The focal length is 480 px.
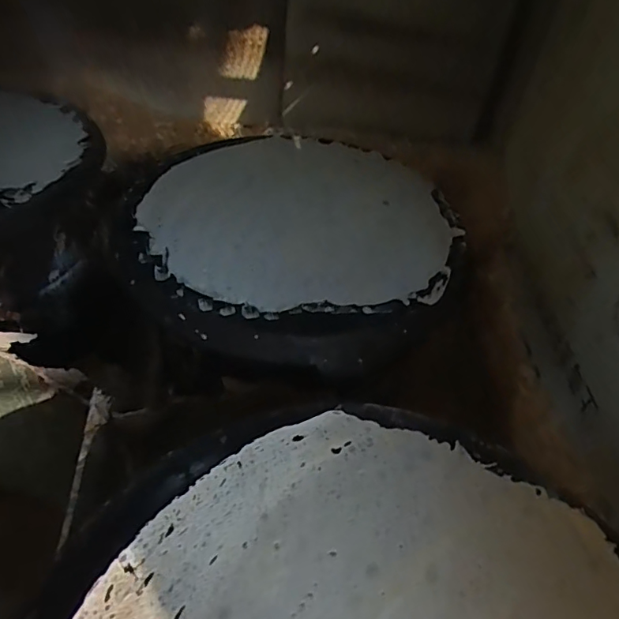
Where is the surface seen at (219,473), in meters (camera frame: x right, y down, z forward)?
(-0.092, 0.166, 0.490)

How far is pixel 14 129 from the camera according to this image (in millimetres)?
860

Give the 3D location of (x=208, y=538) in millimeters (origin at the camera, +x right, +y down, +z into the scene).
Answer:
(-96, 216, 457)

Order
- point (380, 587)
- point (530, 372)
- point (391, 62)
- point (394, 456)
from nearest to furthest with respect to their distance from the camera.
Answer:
point (380, 587), point (394, 456), point (530, 372), point (391, 62)

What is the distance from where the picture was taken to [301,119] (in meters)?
1.067

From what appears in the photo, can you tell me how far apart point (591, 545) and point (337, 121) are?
37.35 inches

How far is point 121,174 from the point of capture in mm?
1024

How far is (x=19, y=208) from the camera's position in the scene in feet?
2.412

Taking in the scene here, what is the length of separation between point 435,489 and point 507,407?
473 mm

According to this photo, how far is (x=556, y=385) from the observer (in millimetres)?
829

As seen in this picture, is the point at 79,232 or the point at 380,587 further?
the point at 79,232

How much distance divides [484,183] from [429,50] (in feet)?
1.134

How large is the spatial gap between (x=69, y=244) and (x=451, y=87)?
928 millimetres

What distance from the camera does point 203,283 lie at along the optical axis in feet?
2.253

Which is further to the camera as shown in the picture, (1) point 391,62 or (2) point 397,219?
(1) point 391,62

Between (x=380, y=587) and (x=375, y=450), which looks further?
(x=375, y=450)

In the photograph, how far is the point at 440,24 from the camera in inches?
41.21

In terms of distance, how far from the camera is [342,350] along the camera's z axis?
66.7 centimetres

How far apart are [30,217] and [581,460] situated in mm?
946

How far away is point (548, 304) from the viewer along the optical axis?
870 millimetres

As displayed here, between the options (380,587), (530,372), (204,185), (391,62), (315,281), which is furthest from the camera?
(391,62)

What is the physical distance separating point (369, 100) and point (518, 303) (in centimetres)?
56.6

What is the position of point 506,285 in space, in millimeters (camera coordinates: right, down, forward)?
(395, -48, 969)
